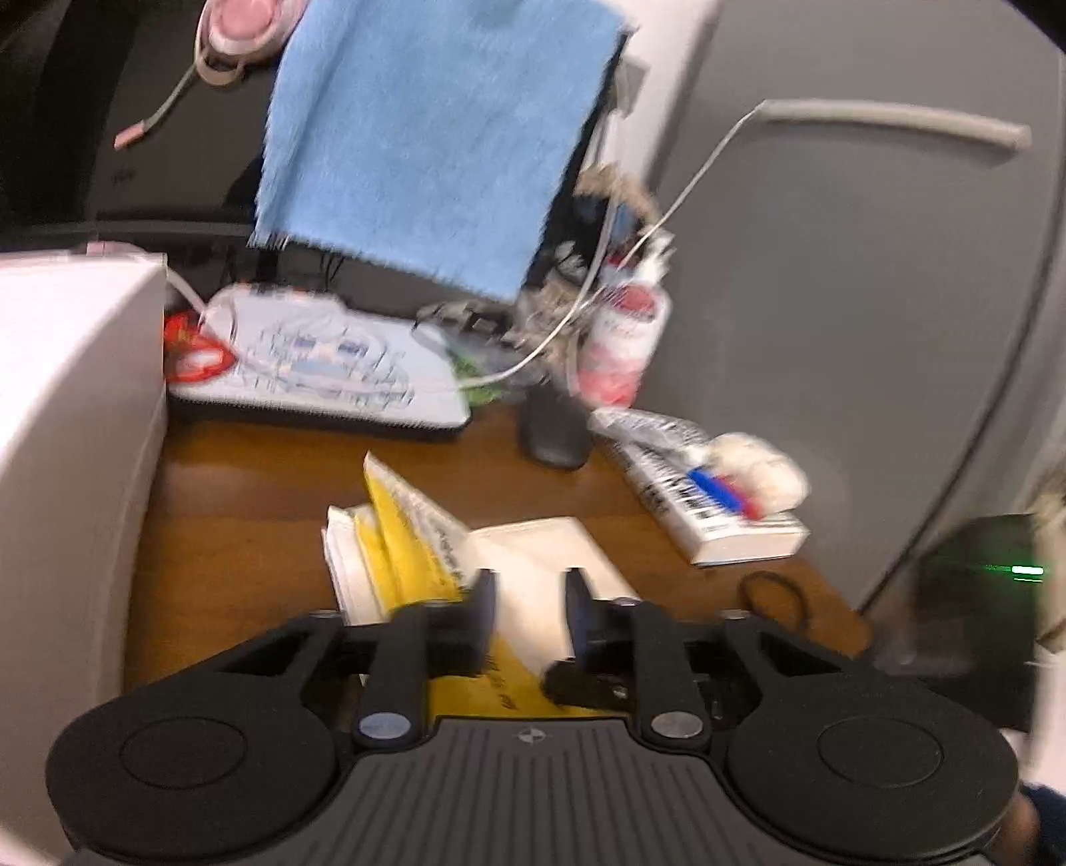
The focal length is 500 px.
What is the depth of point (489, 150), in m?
0.422
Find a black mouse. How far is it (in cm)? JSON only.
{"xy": [553, 419], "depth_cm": 40.7}
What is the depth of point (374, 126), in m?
0.360
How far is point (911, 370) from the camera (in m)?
0.311
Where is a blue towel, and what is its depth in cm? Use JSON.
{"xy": [424, 127], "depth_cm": 38.0}
